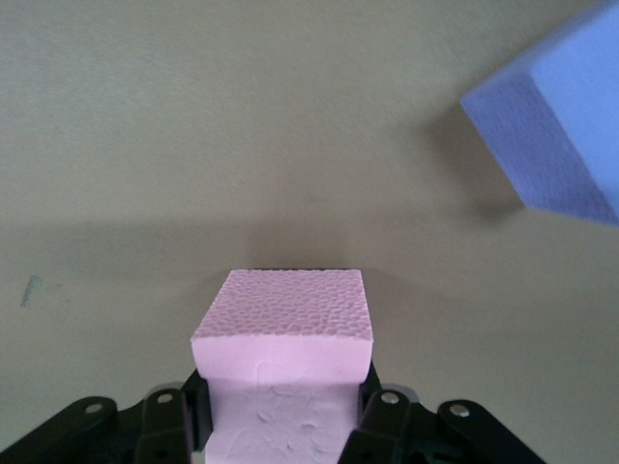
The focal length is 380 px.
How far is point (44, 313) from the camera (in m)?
0.195
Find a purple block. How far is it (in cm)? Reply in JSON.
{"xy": [556, 135], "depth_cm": 11.5}
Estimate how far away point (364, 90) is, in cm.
16.5
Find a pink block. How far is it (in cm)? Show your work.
Pixel: (282, 320)
Edges: (196, 366), (368, 366)
Size in the image = 368 - 196 = 172 px
True size ≈ 5.6 cm
Depth = focal length * true size / size in the image = 380 * 5.6 / 172 = 12.4 cm
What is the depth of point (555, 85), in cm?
10.7
